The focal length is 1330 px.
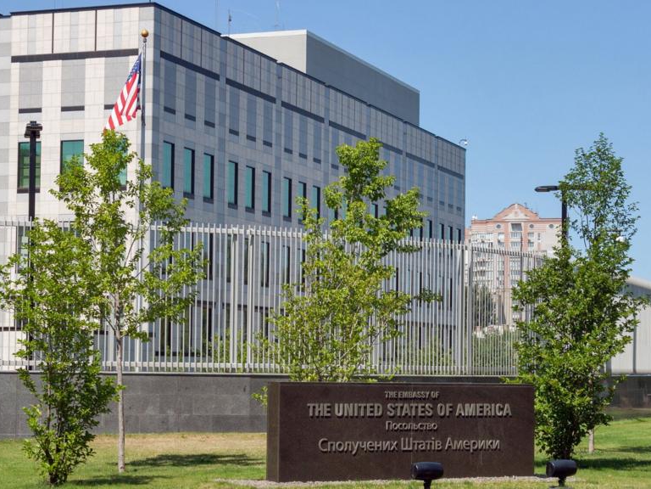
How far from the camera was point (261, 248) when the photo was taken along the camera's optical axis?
107ft

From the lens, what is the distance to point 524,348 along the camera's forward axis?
24613 mm

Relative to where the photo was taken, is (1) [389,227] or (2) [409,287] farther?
(2) [409,287]

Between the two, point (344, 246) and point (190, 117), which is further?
point (190, 117)

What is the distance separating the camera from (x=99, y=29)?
64.1 meters

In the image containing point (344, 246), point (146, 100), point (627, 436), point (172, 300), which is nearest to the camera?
point (172, 300)

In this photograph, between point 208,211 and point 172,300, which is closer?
point 172,300

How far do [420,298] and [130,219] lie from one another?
31.3m

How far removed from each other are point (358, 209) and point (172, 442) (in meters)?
6.60

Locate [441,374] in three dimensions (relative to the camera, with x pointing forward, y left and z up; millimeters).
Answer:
(34598, -3006, -3382)

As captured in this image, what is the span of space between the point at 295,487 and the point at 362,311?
23.8 ft

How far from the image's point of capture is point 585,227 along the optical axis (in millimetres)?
29187

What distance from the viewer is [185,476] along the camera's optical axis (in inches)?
873

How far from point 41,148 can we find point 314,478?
4740 centimetres

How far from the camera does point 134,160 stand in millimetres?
62147

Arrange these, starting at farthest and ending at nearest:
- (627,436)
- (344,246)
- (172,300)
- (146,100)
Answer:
(146,100)
(627,436)
(344,246)
(172,300)

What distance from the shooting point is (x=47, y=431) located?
2051cm

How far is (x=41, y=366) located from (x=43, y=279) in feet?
4.74

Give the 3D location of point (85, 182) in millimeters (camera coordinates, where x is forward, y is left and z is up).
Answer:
(23794, 4327, 1107)

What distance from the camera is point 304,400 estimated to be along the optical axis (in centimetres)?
2050

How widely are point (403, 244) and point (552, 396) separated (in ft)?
27.9

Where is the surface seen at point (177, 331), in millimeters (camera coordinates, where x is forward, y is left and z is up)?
(31118, 3477, -2043)

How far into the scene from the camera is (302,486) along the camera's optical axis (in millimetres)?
19951
